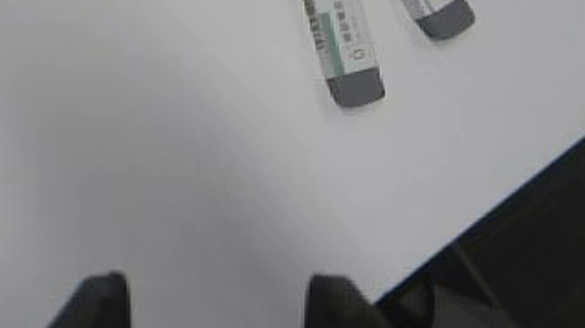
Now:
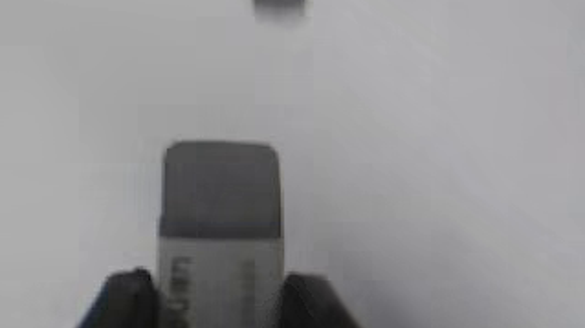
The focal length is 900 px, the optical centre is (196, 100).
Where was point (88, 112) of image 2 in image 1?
out of view
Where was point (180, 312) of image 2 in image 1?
moved
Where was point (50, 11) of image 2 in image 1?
out of view
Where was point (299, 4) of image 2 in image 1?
out of view
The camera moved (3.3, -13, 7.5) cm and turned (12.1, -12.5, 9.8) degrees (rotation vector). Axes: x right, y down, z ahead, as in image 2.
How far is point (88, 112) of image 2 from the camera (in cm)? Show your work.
In image 1: out of view, so can't triangulate
Estimated depth ≈ 25.6 cm
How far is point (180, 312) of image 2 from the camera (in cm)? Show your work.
In image 1: it moved, so can't triangulate
Estimated depth ≈ 10.9 cm
